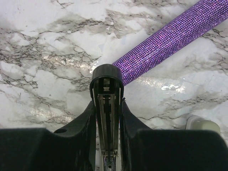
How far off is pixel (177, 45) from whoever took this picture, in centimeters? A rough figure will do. I'd estimate 18 cm.
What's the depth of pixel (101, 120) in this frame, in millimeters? 143 mm or so.
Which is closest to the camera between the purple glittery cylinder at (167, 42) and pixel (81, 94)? Going with the purple glittery cylinder at (167, 42).
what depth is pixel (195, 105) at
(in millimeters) 219 mm.
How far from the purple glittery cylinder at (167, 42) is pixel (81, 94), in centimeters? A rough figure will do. Close to 14 cm.
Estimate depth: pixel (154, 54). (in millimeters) 182 mm or so.
